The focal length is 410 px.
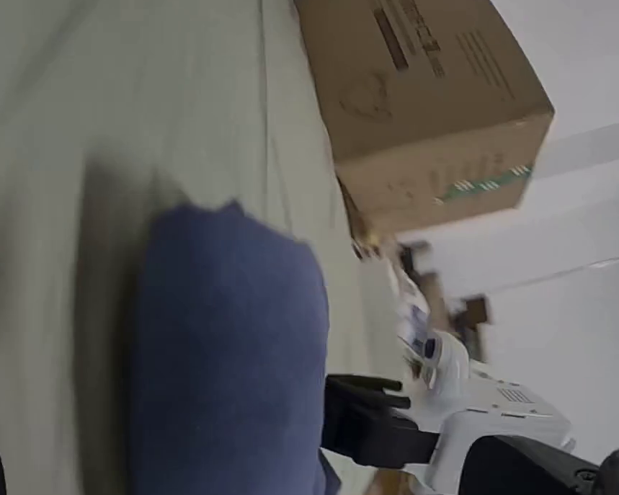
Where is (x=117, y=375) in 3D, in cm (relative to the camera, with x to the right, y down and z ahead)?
(-7.1, 4.9, 13.8)

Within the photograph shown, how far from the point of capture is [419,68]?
0.848 metres

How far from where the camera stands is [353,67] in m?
0.900

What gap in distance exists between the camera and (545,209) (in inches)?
104.04

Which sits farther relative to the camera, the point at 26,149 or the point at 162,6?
the point at 162,6

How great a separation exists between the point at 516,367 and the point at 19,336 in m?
3.406

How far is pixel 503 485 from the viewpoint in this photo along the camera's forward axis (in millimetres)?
73

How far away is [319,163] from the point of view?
2.152ft

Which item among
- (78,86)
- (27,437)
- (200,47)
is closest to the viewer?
(27,437)

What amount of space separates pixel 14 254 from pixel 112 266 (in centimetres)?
4.7

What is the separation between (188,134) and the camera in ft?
0.767

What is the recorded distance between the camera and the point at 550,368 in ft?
9.206

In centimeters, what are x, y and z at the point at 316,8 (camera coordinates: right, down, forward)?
(4.1, -64.7, 99.6)

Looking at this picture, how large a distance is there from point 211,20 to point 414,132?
0.574 metres

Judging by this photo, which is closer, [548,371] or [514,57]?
[514,57]

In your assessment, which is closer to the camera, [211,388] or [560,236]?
[211,388]

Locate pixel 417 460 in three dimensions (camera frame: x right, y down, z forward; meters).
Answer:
(0.078, 0.143, 0.251)

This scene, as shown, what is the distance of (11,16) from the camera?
0.363 feet

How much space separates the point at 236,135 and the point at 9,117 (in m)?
0.217

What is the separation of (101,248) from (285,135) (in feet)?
1.180

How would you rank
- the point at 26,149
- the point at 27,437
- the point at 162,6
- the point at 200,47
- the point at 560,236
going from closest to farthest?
the point at 27,437 < the point at 26,149 < the point at 162,6 < the point at 200,47 < the point at 560,236

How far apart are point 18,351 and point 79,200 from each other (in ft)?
0.207

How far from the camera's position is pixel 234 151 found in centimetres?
30.0
